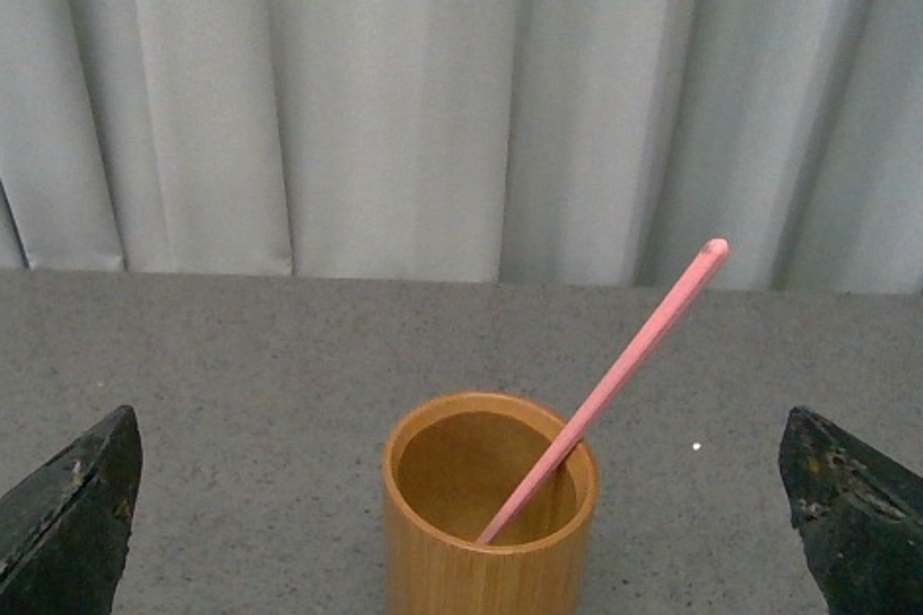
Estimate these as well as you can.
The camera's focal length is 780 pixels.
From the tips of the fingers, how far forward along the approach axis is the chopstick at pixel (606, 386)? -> 15.5cm.
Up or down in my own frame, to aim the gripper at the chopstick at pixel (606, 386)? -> Down.
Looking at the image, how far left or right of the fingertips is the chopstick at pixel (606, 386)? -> Right: 7.7cm.
